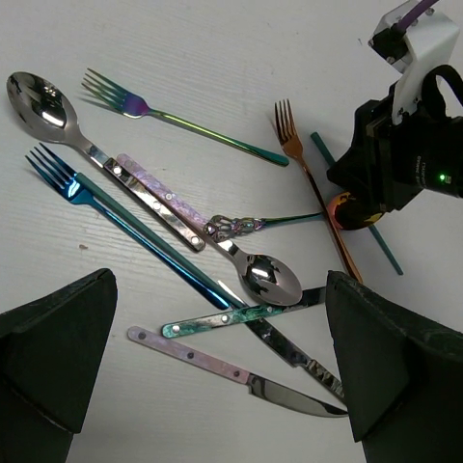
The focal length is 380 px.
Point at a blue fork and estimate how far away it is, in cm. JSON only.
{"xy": [71, 185], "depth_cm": 32.1}
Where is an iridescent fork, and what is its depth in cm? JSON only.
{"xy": [125, 101], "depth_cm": 35.0}
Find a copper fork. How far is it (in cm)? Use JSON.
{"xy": [284, 120], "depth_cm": 40.5}
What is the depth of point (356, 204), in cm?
38.8
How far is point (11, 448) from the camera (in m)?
0.082
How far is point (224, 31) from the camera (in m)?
0.402
